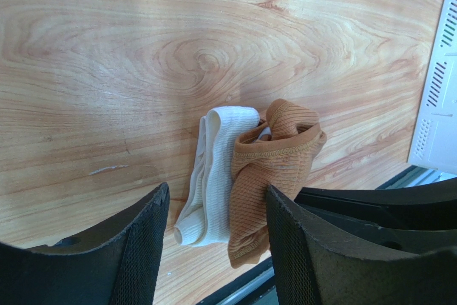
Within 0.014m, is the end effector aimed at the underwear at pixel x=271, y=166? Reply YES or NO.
NO.
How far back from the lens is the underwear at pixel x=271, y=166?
0.141m.
